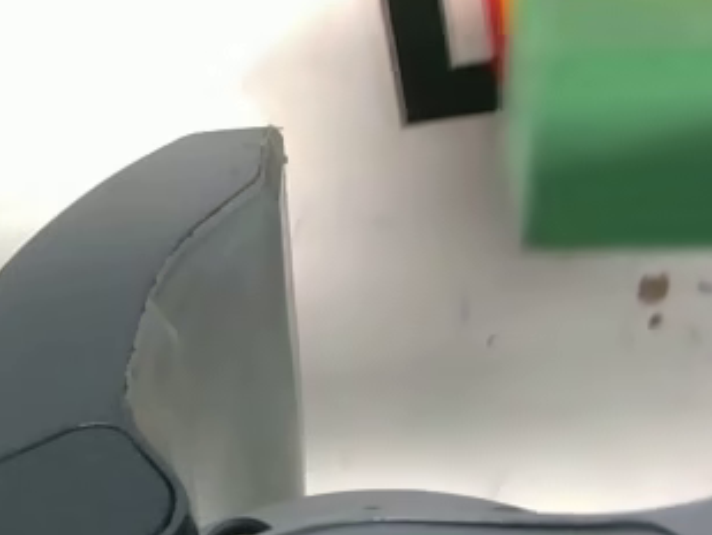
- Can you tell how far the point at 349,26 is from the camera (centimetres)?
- 26.7 cm
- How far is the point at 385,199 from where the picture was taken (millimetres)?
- 303 mm
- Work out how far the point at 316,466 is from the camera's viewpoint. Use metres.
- 0.379 m
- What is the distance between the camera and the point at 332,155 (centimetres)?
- 29.3 cm
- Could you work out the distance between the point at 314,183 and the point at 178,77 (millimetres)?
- 57 mm
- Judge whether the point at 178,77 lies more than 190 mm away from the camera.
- yep
